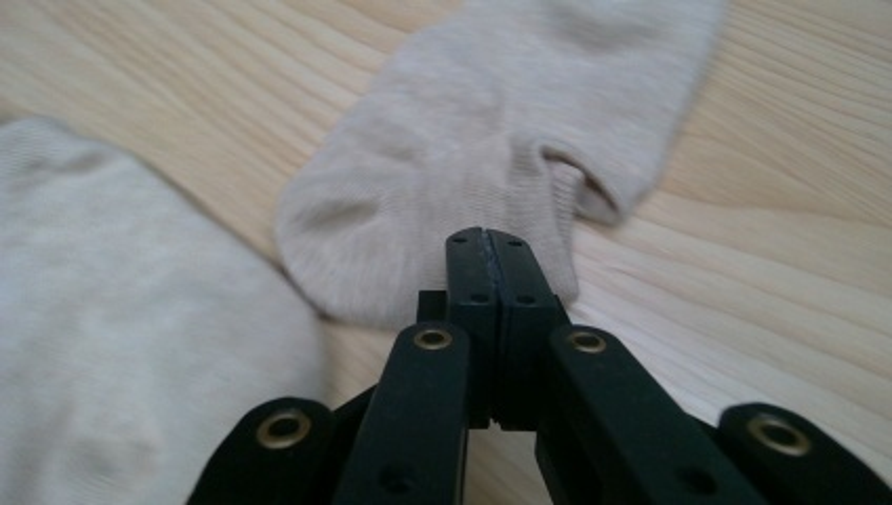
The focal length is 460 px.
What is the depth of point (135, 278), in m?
0.115
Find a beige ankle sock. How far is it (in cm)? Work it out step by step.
Location: (505, 131)
Opposite edges: (396, 57), (609, 223)
Size in pixels = √((609 - 396)² + (223 - 57)²) = 270 px
Physical size ≈ 8.5 cm
Distance = focal length · physical size / size in pixels = 460 · 8.5 / 270 = 14.5 cm
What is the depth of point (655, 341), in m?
0.111
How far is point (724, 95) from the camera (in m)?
0.145
